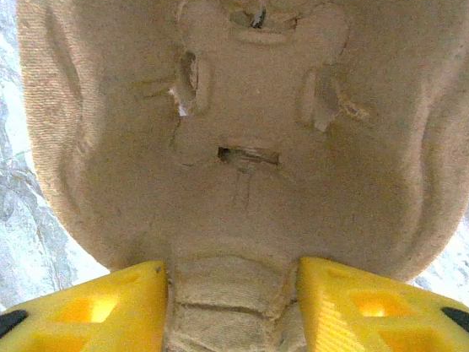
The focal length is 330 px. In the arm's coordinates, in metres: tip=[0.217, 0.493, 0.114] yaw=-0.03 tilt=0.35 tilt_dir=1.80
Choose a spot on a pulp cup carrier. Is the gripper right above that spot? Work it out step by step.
Pulp cup carrier: pixel (245, 99)
Going straight down, the gripper lands at: (233, 274)
Error right in the picture ≈ 0.002 m
Error up in the picture ≈ 0.051 m
Picture right, in the arm's axes = (cos(yaw), sin(yaw)) = (cos(-0.03), sin(-0.03)) = (1.000, -0.030)
Picture up, in the arm's axes = (-sin(yaw), cos(yaw)) = (0.030, 1.000)
Move = error right · picture right + error up · picture up = 0.002 · (1.000, -0.030) + 0.051 · (0.030, 1.000) = (0.004, 0.051) m
Goal = tip + move = (0.217, 0.493) + (0.004, 0.051) = (0.221, 0.544) m
Length of the move = √(0.004² + 0.051²) = 0.051 m
Lined up (within 0.02 m)? 0.051 ≥ 0.02, so no
